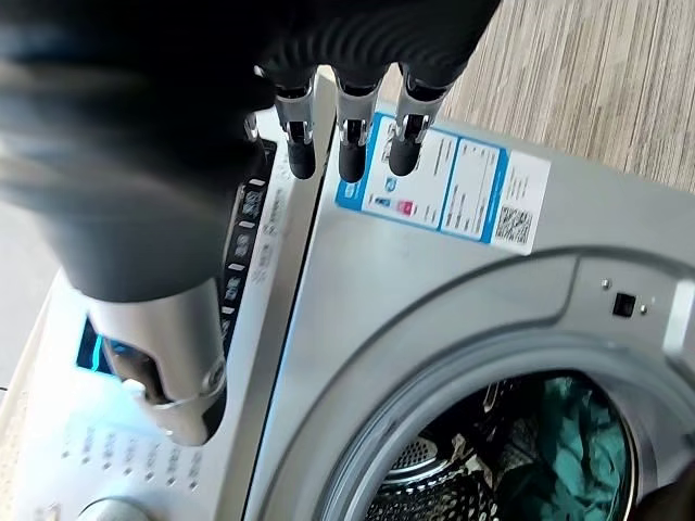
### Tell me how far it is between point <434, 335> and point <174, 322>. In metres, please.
Best guess: 0.225 metres.

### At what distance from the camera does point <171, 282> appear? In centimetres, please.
That's 6.3 centimetres.

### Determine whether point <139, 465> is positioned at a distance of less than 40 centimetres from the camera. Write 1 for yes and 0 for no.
1

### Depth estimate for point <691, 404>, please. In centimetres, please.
It's roughly 27.1 centimetres from the lens.

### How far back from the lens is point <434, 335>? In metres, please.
Point <434, 335> sits about 0.261 metres away.

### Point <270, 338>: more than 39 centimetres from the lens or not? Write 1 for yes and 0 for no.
0

